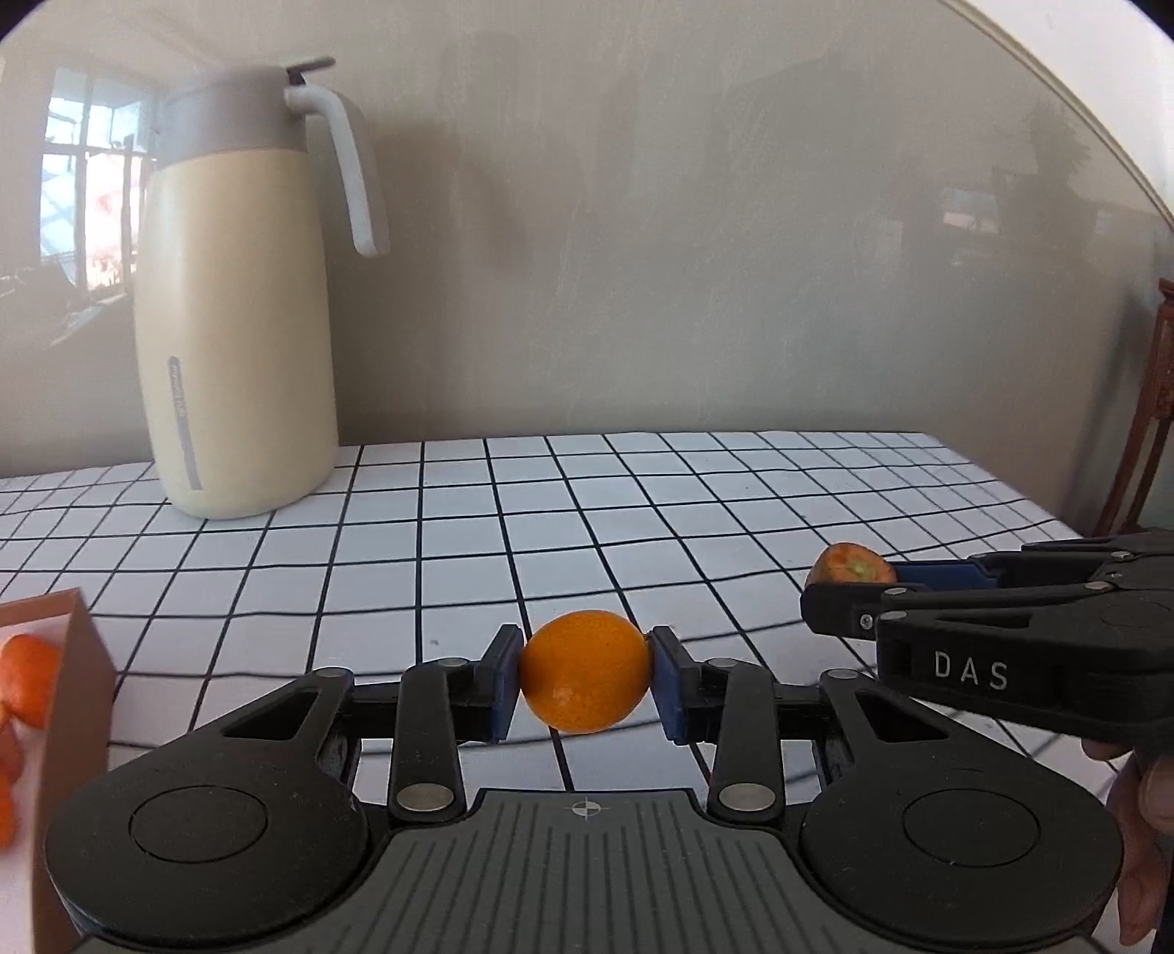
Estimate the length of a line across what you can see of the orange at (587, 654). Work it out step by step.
Real span ≈ 3.2 cm
Edge pixels: (587, 610), (587, 734)
Apparent span = 734 - 610 = 124 px
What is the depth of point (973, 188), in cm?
43.3
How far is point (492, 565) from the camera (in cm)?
27.1
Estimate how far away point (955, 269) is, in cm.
47.7
